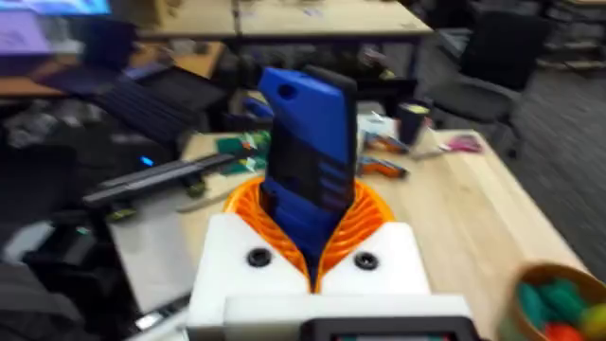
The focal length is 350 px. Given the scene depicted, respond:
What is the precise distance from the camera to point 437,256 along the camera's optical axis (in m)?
0.612

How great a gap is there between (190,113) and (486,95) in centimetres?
178.7

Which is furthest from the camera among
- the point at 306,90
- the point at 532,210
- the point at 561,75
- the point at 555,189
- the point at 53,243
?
the point at 561,75

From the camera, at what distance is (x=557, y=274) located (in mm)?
481

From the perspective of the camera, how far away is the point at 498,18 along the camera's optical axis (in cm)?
201.2

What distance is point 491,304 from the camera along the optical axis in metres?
0.537

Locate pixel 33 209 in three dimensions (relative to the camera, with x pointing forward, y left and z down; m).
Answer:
(1.260, 0.997, 0.161)

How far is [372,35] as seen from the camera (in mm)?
2021

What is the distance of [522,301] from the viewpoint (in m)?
0.457

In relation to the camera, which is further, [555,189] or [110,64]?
[555,189]

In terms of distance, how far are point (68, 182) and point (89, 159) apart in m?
0.971

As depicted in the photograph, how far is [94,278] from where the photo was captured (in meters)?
0.358

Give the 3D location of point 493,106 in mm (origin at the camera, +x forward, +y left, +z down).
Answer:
(1944, -1047, -332)

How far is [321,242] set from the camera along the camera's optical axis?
17.5 centimetres

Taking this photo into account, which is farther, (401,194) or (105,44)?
(105,44)

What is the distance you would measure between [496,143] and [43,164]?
2.587 metres

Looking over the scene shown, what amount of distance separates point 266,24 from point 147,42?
69.0cm

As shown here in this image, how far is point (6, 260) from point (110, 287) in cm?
10.8

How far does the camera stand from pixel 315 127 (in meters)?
0.164

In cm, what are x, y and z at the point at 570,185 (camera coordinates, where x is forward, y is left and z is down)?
(203.3, -154.7, 11.6)

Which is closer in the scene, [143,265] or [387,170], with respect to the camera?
[143,265]

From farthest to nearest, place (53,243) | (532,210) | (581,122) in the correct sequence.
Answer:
1. (581,122)
2. (532,210)
3. (53,243)

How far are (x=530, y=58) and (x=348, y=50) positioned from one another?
114.8 centimetres
